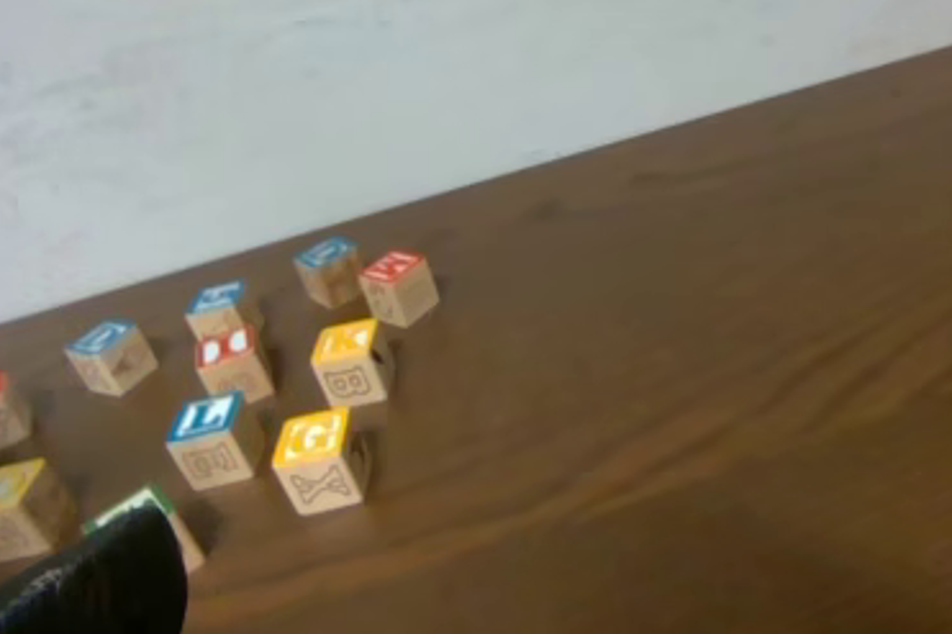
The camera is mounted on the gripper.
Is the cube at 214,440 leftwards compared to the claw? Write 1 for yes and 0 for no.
1
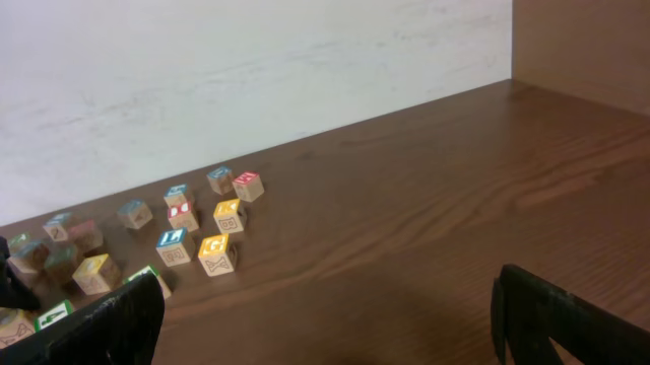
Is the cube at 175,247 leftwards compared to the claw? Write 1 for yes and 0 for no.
1
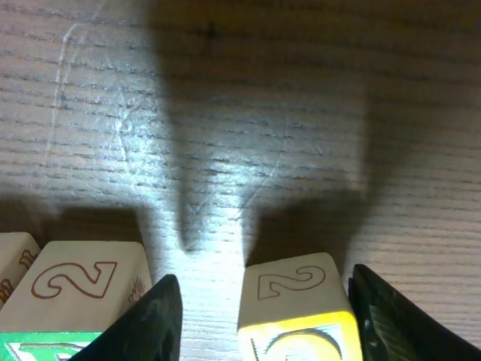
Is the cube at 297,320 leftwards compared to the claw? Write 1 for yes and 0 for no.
0
